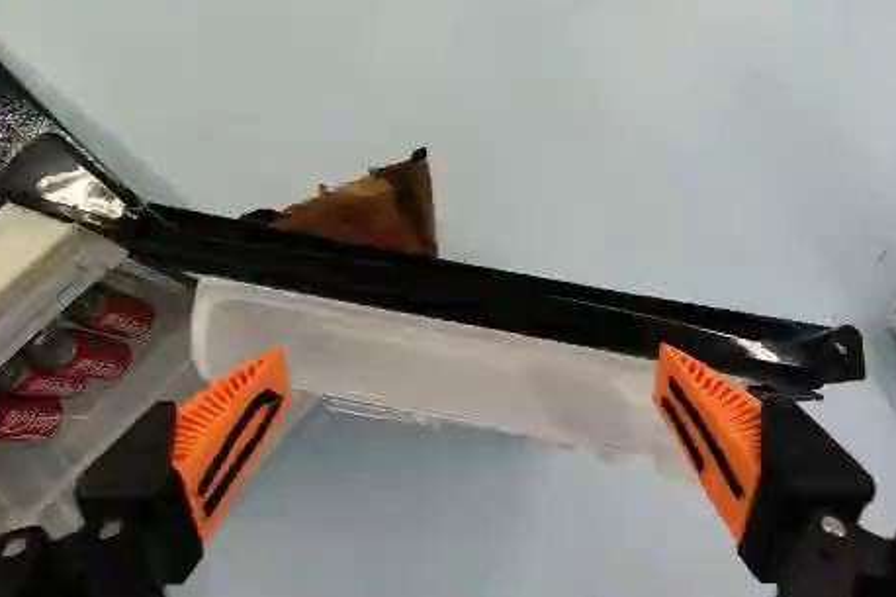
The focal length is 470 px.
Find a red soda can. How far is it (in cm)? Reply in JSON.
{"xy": [63, 351], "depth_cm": 55.4}
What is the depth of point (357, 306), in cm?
31.7
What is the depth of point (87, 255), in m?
0.315
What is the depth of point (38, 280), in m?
0.297
